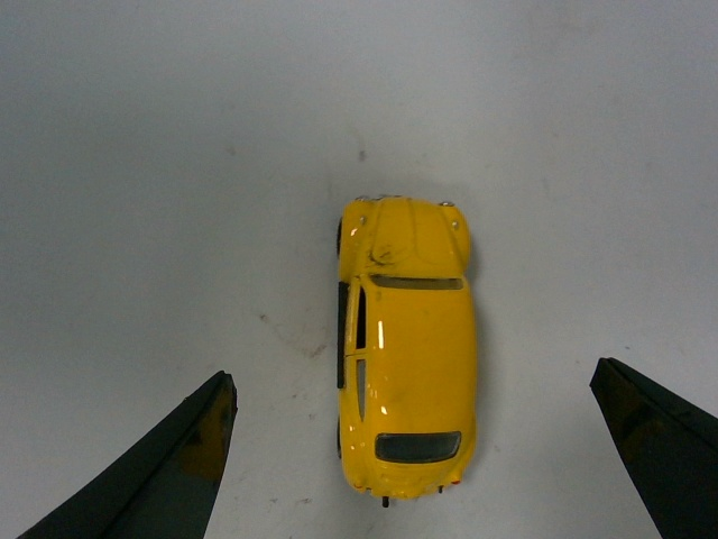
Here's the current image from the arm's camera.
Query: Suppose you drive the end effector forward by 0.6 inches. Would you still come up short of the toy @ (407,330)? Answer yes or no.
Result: yes
